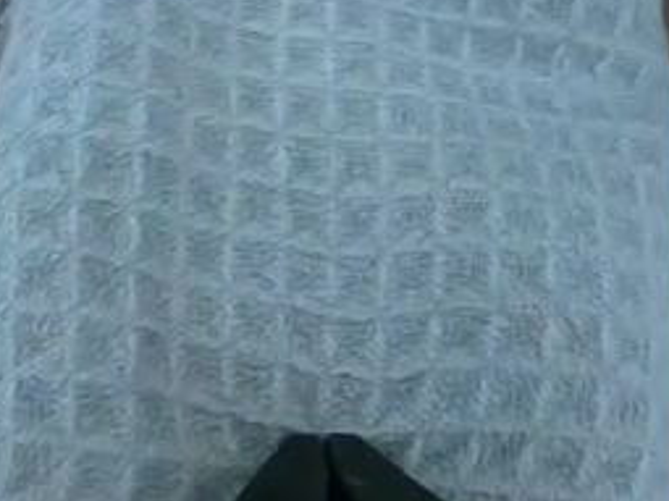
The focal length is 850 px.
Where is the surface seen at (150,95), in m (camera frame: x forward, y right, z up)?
(0.106, -0.023, 0.019)

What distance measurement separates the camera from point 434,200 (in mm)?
111

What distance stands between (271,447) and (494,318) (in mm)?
31

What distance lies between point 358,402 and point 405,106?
40mm

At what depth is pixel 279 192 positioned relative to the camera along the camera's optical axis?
10.8 centimetres

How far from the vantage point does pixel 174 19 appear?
0.112 metres

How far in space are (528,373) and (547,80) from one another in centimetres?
4.2

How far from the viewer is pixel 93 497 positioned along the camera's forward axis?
0.283 ft

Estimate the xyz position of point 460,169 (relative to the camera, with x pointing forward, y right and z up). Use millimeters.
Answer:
(113, 16, 10)

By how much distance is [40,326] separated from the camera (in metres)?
0.090

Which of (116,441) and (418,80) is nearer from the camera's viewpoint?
(116,441)

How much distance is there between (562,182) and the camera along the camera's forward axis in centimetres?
11.4

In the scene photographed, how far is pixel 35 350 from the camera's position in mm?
89

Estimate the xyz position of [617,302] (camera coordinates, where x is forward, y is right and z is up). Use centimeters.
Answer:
(10.7, 3.4, -0.7)

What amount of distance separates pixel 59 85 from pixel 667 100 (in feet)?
0.262

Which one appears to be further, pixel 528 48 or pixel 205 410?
pixel 528 48

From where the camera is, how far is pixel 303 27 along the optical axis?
0.118 metres

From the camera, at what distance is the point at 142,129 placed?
10.3 centimetres

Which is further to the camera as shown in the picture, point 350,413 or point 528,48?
point 528,48

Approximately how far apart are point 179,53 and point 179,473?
0.053 m

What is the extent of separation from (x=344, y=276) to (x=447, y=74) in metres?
0.033
